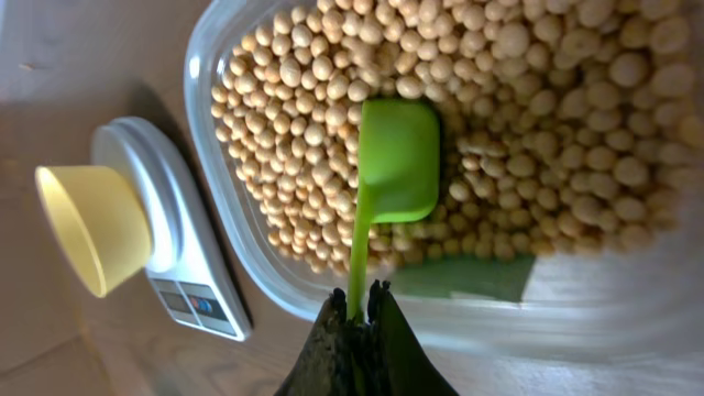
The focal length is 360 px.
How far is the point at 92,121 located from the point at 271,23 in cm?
41.5

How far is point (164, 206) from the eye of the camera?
283 millimetres

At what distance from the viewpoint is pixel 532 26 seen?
0.271 feet

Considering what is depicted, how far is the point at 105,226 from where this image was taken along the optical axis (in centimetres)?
26.9

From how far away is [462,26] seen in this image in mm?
93

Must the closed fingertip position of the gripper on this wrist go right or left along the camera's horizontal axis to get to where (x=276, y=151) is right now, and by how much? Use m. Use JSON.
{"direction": "left", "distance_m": 0.026}

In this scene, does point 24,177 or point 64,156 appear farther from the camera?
point 24,177

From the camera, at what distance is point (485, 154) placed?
0.10 m

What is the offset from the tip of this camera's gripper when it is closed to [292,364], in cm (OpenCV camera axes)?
(-4.7, 10.7, 20.5)

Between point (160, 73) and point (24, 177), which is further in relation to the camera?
point (24, 177)

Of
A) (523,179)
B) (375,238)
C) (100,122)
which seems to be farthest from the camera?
(100,122)

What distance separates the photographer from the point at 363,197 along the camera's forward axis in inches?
4.24

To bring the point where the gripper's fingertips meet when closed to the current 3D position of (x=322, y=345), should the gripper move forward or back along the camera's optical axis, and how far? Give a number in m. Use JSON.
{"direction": "back", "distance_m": 0.023}

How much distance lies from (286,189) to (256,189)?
0.050 feet

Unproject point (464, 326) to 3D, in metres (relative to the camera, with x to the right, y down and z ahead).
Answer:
(0.031, 0.035, 0.096)

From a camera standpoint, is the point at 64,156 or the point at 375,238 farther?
the point at 64,156

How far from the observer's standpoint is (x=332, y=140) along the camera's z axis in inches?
4.78

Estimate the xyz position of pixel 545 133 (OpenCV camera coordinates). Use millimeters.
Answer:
(48, -15, 87)

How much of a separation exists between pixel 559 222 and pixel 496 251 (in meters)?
0.02

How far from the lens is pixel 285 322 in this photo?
0.28 metres

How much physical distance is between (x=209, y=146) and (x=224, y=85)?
0.03 metres

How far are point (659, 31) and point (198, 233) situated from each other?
0.30m

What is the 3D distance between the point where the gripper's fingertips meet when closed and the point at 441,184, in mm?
51

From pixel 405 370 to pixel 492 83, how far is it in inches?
2.83

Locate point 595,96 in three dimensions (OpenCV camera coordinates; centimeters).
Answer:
(5.4, -2.2, 7.8)

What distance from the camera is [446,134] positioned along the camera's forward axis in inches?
4.15

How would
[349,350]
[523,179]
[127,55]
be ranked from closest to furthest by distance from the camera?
[349,350] → [523,179] → [127,55]
